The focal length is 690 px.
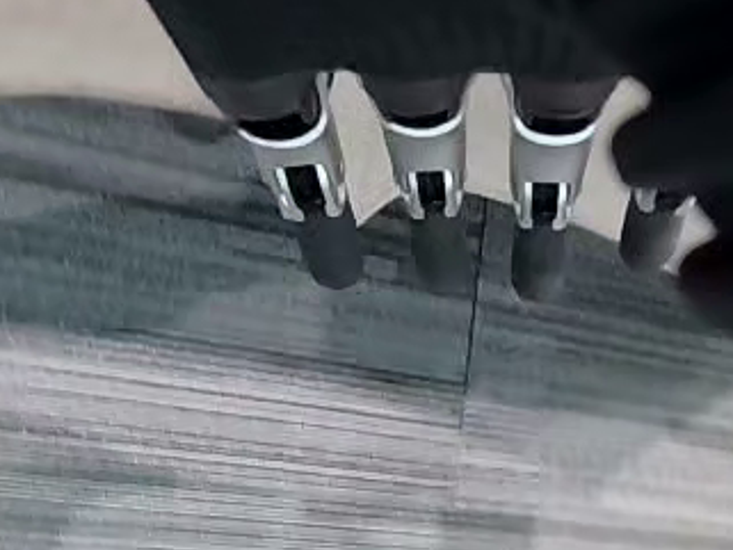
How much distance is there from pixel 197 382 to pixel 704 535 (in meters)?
0.515

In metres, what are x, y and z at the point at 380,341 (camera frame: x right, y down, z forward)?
(0.013, 0.058, 0.596)

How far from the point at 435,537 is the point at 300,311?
23.4 cm

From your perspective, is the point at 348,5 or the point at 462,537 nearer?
the point at 348,5

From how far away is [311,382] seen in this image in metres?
0.582

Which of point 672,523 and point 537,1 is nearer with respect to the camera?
point 537,1

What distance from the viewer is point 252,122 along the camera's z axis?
0.404 ft

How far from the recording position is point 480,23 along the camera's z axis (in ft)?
0.257

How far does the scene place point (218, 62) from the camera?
96 mm

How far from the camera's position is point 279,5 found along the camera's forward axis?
0.083 m

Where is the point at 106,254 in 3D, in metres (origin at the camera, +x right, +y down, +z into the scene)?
(-0.198, -0.013, 0.567)

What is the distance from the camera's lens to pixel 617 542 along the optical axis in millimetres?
629

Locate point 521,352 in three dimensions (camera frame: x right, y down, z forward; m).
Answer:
(0.145, 0.072, 0.626)

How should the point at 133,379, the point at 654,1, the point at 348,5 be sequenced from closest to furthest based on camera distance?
the point at 654,1 → the point at 348,5 → the point at 133,379

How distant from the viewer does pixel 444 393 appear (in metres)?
0.606

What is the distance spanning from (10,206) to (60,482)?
8.31 inches

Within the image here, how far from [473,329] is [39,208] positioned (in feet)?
1.174

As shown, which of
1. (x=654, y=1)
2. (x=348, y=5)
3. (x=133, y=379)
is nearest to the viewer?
(x=654, y=1)

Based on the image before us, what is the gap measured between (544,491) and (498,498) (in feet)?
0.155

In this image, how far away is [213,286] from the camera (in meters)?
0.573

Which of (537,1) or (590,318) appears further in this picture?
(590,318)

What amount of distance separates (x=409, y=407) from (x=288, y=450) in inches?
4.30

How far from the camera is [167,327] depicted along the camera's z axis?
568mm
